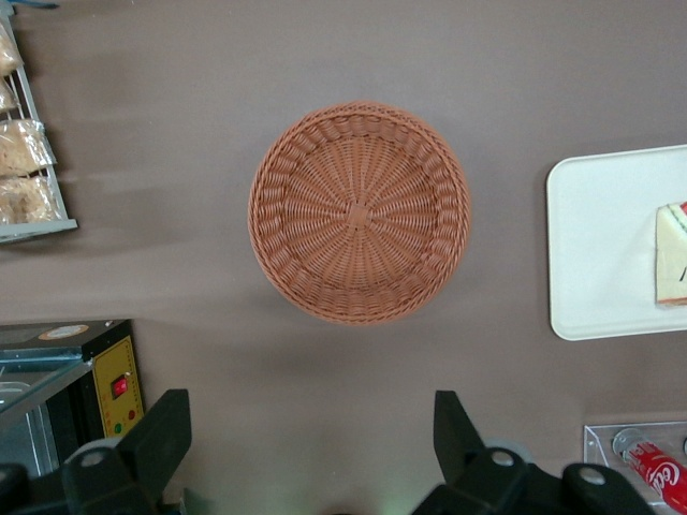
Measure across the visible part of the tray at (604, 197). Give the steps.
True size ~ 26.4 cm
Edges: (616, 153), (621, 334)
Size in the image = sqrt((621 - 616)**2 + (334 - 153)**2) = 181 px
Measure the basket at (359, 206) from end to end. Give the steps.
True size ~ 29.0 cm
Edges: (359, 102), (359, 324)
Size in the image = 324 - 102 = 222 px
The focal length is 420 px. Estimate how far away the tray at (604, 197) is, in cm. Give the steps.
Depth = focal length * true size / size in the image = 420 * 26.4 / 181 = 61.3 cm
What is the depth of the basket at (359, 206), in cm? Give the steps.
Depth = focal length * true size / size in the image = 420 * 29.0 / 222 = 54.9 cm
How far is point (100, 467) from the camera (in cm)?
10.2
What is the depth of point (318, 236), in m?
0.597
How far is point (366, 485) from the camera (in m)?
0.672
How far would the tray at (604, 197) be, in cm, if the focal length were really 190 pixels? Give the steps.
Depth = focal length * true size / size in the image = 190 * 26.4 / 181 = 27.7 cm
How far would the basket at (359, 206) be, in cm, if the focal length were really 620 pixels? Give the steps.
Depth = focal length * true size / size in the image = 620 * 29.0 / 222 = 81.0 cm
